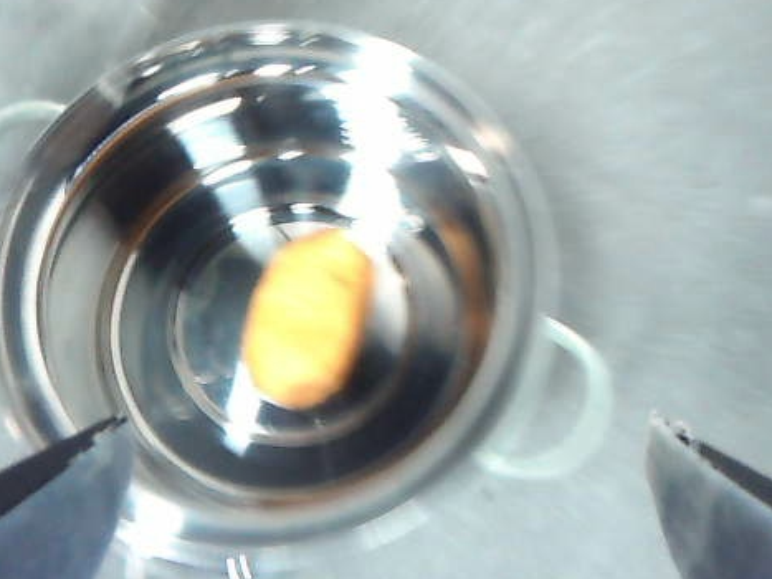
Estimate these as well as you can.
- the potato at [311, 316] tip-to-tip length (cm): 8.9
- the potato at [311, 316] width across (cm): 5.5
